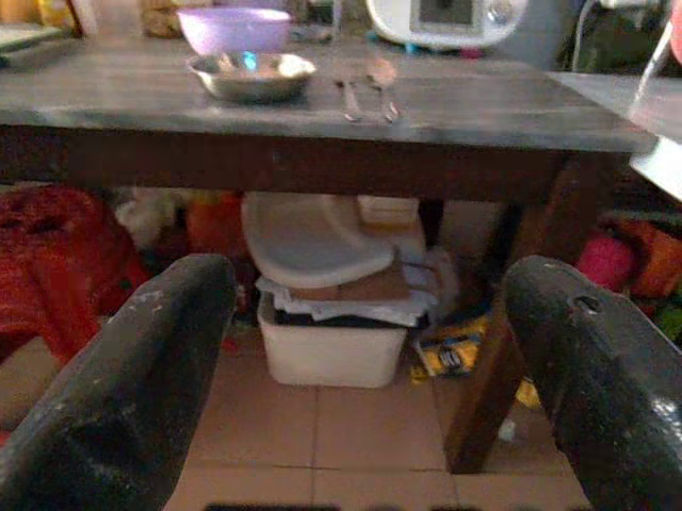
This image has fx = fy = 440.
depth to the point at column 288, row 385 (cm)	98.8
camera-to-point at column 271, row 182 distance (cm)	46.7
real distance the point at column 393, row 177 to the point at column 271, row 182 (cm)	13.2
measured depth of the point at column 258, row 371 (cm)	101.4
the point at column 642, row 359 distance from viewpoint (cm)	6.3
